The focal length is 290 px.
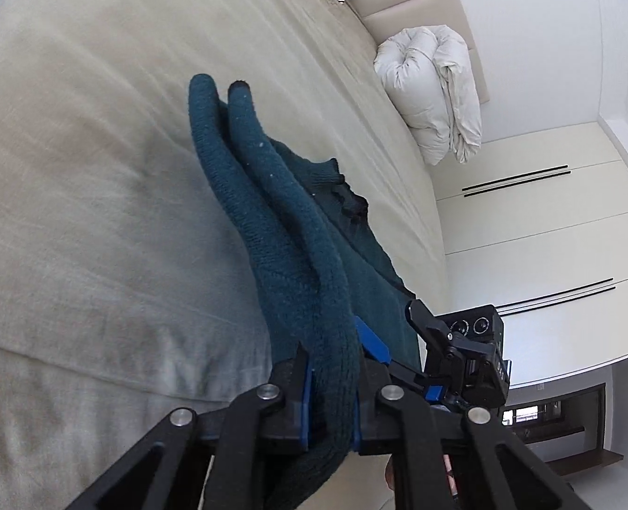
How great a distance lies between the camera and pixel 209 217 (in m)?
0.18

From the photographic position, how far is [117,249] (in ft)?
0.37

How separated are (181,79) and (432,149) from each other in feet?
4.31

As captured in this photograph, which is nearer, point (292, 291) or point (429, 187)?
point (292, 291)

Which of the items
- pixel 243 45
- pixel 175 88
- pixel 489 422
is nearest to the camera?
pixel 489 422

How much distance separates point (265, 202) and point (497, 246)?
203.4 cm

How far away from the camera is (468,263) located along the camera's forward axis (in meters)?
1.78

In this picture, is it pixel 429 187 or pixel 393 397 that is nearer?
pixel 393 397

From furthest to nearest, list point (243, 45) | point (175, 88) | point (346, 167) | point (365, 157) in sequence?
point (365, 157), point (346, 167), point (243, 45), point (175, 88)

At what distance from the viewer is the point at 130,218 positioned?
0.411 feet

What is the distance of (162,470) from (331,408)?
0.187ft

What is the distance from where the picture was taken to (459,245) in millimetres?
1869

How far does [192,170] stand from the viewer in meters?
0.17

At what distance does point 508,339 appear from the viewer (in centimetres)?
143.6

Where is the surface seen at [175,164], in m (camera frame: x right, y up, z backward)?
(-0.086, 0.056, -0.158)

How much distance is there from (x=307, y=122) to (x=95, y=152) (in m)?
0.27

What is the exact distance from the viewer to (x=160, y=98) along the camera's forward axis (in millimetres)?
150

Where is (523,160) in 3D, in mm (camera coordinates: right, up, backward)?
(1659, 774, -1771)

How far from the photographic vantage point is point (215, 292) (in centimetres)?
16.8

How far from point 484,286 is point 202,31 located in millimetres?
1949

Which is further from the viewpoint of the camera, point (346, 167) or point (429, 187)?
point (429, 187)

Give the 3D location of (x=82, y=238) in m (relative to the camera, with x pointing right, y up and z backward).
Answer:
(-0.104, 0.008, -0.098)

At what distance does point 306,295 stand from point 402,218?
23.48 inches
